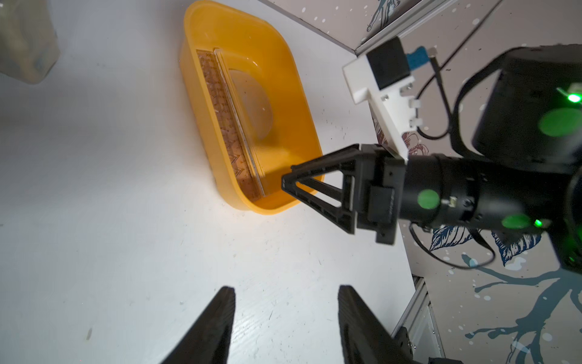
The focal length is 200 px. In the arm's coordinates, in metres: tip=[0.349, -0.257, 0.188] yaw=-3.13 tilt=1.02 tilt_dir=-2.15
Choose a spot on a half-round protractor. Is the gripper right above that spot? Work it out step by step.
Half-round protractor: at (255, 103)
Going straight down, the gripper lands at: (178, 268)
Offset right in the image ≈ 0.077 m
Offset up in the image ≈ 0.228 m
Image right, in the arm's axes = (cos(yaw), sin(yaw)) = (cos(-3.13), sin(-3.13)) = (-1.000, -0.012)
Image up, in the arm's axes = (-sin(yaw), cos(yaw)) = (0.012, -1.000)
Move = offset right · image right + offset up · image up = 0.077 · (-1.000, -0.012) + 0.228 · (0.012, -1.000) = (-0.074, -0.229) m
Target = tip + move = (0.349, -0.257) + (-0.074, -0.229) = (0.275, -0.486) m
Distance to move = √((-0.074)² + (-0.229)²) = 0.241 m
Lined up (within 0.02 m)? 0.241 ≥ 0.02, so no
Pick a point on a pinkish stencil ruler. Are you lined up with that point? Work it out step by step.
Pinkish stencil ruler: at (227, 123)
Going straight down, the gripper lands at: (178, 268)
Offset right in the image ≈ 0.033 m
Offset up in the image ≈ 0.178 m
Image right, in the arm's axes = (cos(yaw), sin(yaw)) = (cos(-3.13), sin(-3.13)) = (-1.000, -0.012)
Image up, in the arm's axes = (-sin(yaw), cos(yaw)) = (0.012, -1.000)
Move = offset right · image right + offset up · image up = 0.033 · (-1.000, -0.012) + 0.178 · (0.012, -1.000) = (-0.031, -0.178) m
Target = tip + move = (0.349, -0.257) + (-0.031, -0.178) = (0.318, -0.435) m
Distance to move = √((-0.031)² + (-0.178)²) = 0.181 m
Lined up (within 0.02 m)? 0.181 ≥ 0.02, so no
